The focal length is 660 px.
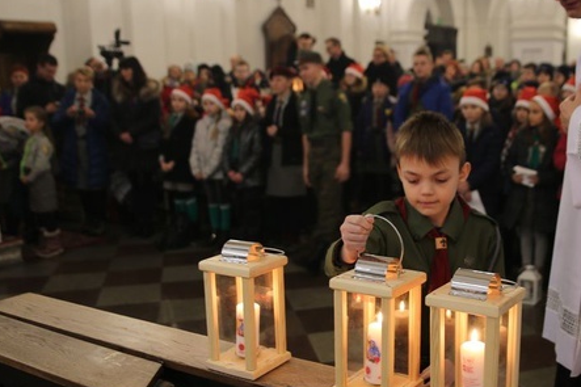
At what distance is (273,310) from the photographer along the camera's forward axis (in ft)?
5.67

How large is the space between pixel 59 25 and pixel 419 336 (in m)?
8.99

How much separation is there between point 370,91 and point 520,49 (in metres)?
9.19

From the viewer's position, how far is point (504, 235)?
17.1ft

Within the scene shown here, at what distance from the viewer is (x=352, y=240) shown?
1578 millimetres

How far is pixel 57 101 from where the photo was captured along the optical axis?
7.57 metres

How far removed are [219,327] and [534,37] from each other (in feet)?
48.7

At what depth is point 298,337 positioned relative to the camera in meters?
4.19

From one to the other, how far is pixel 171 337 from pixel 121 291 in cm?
338

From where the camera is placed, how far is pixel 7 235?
7010 millimetres

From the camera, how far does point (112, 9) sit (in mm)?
9691

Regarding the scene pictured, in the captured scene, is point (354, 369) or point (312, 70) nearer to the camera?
point (354, 369)

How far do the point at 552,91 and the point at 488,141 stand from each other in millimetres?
1086

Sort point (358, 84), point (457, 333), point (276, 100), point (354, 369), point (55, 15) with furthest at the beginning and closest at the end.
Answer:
1. point (55, 15)
2. point (358, 84)
3. point (276, 100)
4. point (354, 369)
5. point (457, 333)

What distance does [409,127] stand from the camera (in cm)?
178

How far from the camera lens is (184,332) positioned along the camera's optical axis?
6.74 ft

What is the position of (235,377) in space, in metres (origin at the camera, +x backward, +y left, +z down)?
(-1.68, 0.14, 0.47)

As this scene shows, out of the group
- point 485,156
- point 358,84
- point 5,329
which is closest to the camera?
point 5,329

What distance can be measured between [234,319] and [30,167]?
205 inches

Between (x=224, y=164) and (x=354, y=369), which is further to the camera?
(x=224, y=164)

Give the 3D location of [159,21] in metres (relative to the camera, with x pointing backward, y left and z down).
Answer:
(-10.31, 1.93, -2.55)

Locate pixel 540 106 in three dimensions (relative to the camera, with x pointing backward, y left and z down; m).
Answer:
(-4.76, -1.85, -0.64)

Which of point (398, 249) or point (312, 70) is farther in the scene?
point (312, 70)
